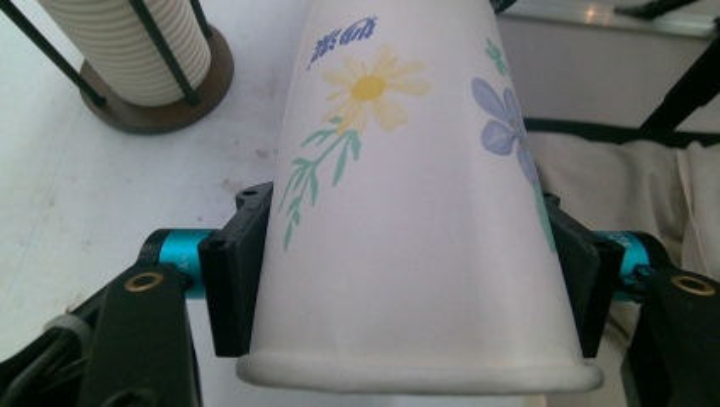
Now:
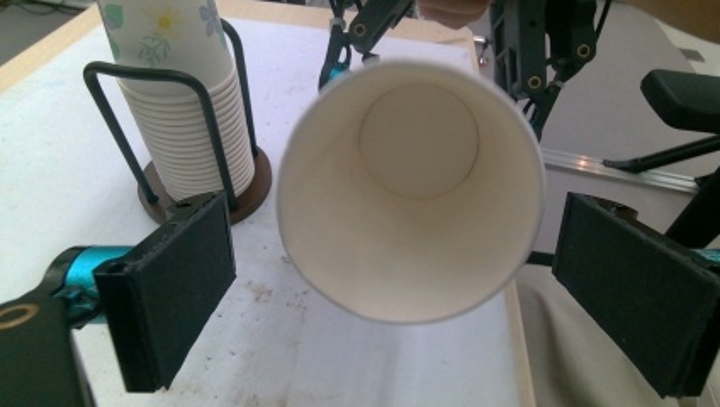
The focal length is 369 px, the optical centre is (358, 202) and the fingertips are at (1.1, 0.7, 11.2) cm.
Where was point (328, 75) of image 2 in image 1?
out of view
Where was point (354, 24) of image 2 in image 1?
out of view
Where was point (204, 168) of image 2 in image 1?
[146, 59]
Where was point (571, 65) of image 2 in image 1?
out of view
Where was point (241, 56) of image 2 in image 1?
out of view
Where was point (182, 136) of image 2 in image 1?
[110, 25]
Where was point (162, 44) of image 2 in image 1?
out of view
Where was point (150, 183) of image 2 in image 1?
[92, 85]
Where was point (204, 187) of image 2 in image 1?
[152, 80]
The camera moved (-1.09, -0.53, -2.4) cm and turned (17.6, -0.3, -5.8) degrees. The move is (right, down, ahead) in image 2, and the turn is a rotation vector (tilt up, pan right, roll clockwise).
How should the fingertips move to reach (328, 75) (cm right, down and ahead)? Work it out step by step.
Match in image 1: out of view, so can't triangulate
Depth ~ 17.1 cm
Right of the camera = (x - centre x) * depth / focal length = (328 - 358) * 17.1 / 369 = -1.4 cm
Down from the camera = (y - centre y) * depth / focal length = (75 - 202) * 17.1 / 369 = -5.9 cm
Offset = (right, down, depth) - fingertips = (-1.4, -5.9, 17.1) - (1.1, 0.7, 11.2) = (-2.5, -6.6, 5.9) cm
If I closed now, would that point be between the fingertips? no
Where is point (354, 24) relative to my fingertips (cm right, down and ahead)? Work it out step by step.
Match in image 1: out of view, so can't triangulate
Depth ~ 16.4 cm
Right of the camera = (x - centre x) * depth / focal length = (354 - 358) * 16.4 / 369 = -0.2 cm
Down from the camera = (y - centre y) * depth / focal length = (24 - 202) * 16.4 / 369 = -7.9 cm
Offset = (right, down, depth) - fingertips = (-0.2, -7.9, 16.4) - (1.1, 0.7, 11.2) = (-1.3, -8.6, 5.2) cm
If I closed now, would that point be between the fingertips? no
